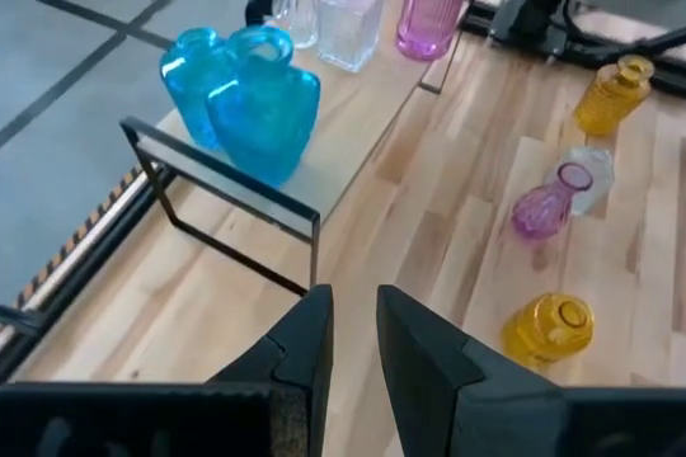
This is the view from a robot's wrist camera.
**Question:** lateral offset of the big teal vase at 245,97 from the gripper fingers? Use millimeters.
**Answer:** left 65 millimeters

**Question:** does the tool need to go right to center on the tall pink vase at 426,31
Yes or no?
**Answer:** yes

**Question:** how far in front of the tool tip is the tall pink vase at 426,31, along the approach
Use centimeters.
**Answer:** approximately 39.4 centimeters

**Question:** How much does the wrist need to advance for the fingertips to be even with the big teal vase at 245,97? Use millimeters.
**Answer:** approximately 207 millimeters

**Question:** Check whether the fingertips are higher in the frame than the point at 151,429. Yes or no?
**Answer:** yes

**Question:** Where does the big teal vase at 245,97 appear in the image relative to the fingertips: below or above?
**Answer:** above

